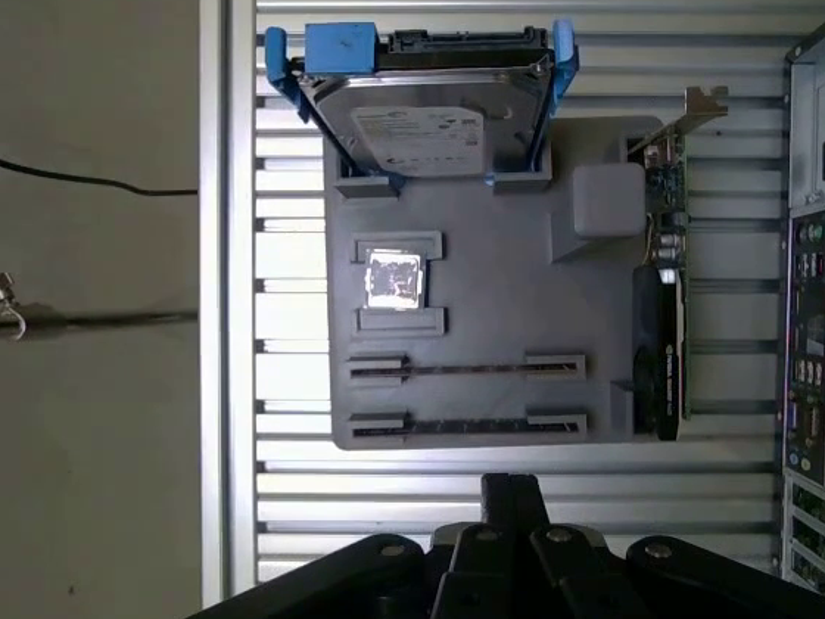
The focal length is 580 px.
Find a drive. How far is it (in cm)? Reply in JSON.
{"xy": [425, 123], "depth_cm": 26.5}
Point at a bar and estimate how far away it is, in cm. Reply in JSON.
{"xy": [467, 367], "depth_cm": 36.6}
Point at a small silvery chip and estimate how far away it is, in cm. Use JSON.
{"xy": [391, 277], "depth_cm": 35.6}
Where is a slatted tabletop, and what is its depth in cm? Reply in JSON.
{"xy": [366, 491], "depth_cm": 37.8}
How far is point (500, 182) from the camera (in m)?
0.33
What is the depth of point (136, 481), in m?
1.19
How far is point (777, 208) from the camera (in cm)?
37.1
